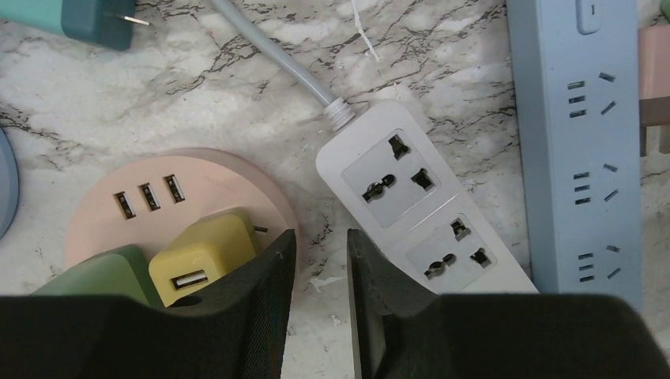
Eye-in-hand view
<question>closest to cam between the spot at pixel (35,25) and the spot at pixel (531,259)?</question>
<answer>The spot at pixel (35,25).</answer>
<question>Distance of the spot at pixel (397,274) from the lens?</question>
<answer>93 millimeters.</answer>
<question>Estimate the true distance between the spot at pixel (35,25) and the spot at pixel (511,346).</question>
<answer>196 millimeters.</answer>
<question>How long would a straight line from the spot at pixel (531,259) to the spot at pixel (650,20) be?</question>
<answer>137 millimeters.</answer>
<question>What's the camera's distance to the spot at pixel (511,346)?</question>
<answer>32 millimeters.</answer>
<question>What depth would a depth sensor at the camera report for the spot at pixel (650,20)?</question>
<answer>174 millimeters.</answer>
<question>whats closer to the camera the spot at pixel (463,143) or the spot at pixel (271,240)</question>
<answer>The spot at pixel (271,240).</answer>
<question>If you stretched a string from the spot at pixel (397,274) straight to the spot at pixel (463,143), how long would it be?</question>
<answer>114 millimeters.</answer>
